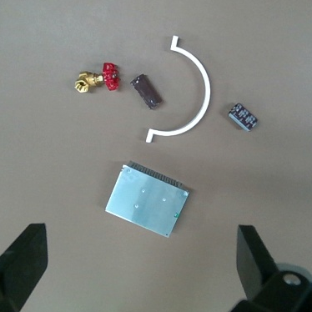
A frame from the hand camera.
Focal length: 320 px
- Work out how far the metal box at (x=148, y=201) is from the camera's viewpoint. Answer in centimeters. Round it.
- around 60 centimeters
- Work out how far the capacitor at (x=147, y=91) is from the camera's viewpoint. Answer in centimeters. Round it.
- around 58 centimeters
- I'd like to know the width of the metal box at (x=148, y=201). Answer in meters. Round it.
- around 0.13 meters
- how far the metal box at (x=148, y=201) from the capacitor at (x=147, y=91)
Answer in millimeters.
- around 202 millimeters
